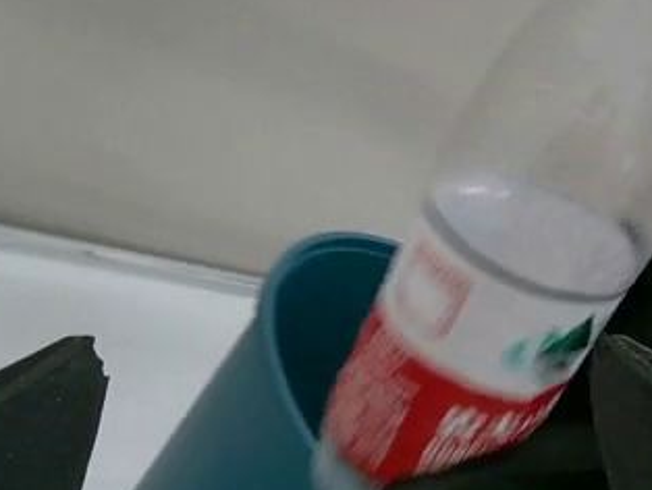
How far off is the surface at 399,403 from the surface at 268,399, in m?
0.146
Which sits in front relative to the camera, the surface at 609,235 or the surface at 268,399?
surface at 609,235
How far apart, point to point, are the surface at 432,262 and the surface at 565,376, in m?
0.056
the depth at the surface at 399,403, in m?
0.244
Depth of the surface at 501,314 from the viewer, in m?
0.220
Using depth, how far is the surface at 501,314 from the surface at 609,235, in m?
0.036
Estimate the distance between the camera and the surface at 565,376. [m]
0.239
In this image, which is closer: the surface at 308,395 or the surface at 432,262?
surface at 432,262
